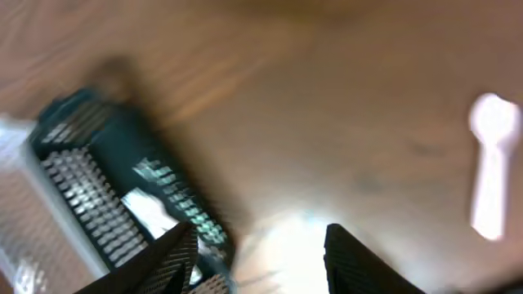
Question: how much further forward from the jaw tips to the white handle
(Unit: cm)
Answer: Around 18.7 centimeters.

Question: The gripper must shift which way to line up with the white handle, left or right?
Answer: Right.

